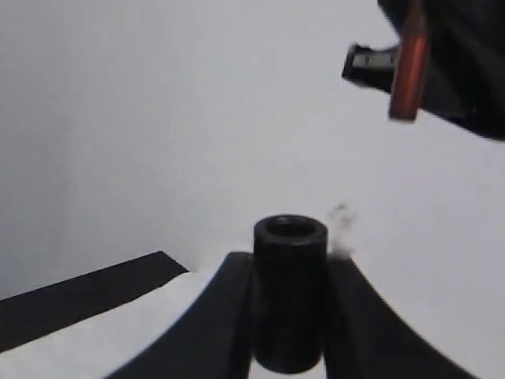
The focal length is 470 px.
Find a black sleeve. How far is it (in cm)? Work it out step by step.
Position in the image: (291, 305)
Edges: (291, 214), (291, 373)
Apparent span = 373 − 214 = 159 px
Physical span ≈ 3.5 cm
Depth = focal length × physical span / apparent span = 470 × 3.5 / 159 = 10.3 cm
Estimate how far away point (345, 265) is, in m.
0.107
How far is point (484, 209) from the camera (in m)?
0.556
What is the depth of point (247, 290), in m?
0.100
